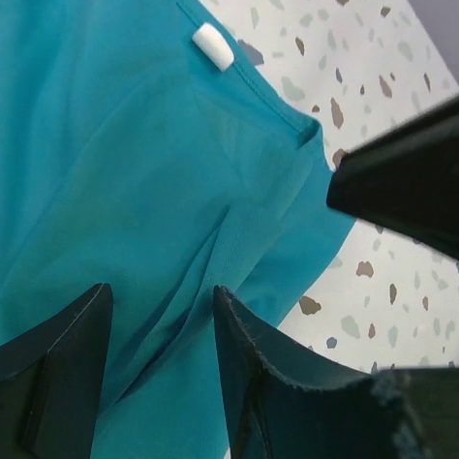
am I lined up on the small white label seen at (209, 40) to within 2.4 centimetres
no
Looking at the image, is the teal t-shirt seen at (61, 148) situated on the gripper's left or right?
left
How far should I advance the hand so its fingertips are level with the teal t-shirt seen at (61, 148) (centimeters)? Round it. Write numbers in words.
five centimetres
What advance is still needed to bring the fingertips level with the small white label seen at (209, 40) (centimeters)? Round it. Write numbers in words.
fourteen centimetres
